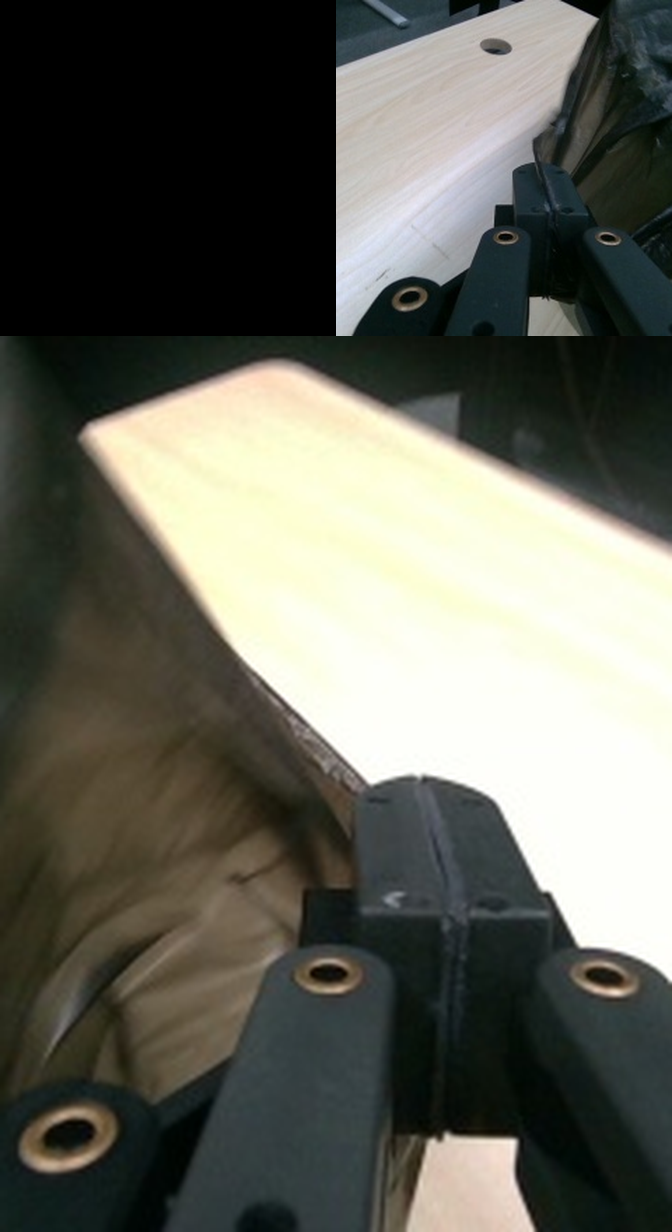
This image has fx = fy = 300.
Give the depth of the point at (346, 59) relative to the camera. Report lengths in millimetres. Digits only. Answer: 1485
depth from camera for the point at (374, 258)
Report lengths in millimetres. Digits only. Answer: 244
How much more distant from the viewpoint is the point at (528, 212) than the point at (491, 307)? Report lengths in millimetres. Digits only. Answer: 29
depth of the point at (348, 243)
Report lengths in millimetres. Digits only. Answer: 248
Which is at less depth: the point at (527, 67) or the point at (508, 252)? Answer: point at (508, 252)
